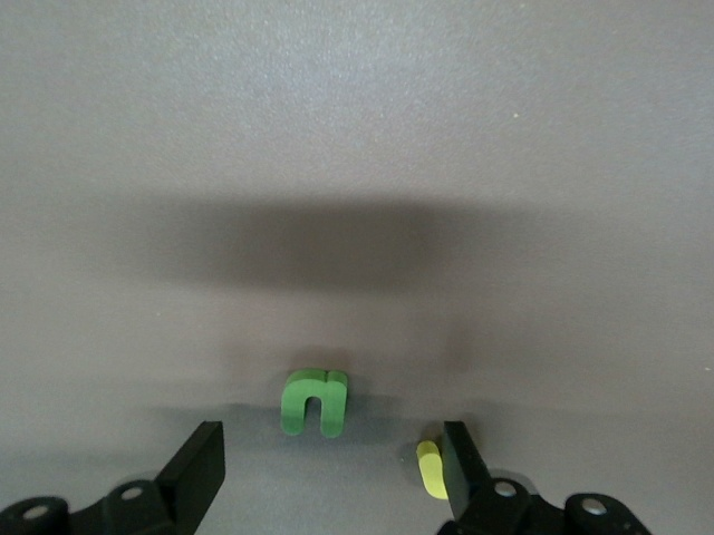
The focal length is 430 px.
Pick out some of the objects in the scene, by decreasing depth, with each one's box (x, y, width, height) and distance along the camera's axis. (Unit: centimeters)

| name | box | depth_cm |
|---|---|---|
| yellow plastic piece | [416, 440, 31, 59] | 16.5 |
| green letter n | [281, 369, 67, 69] | 15.5 |

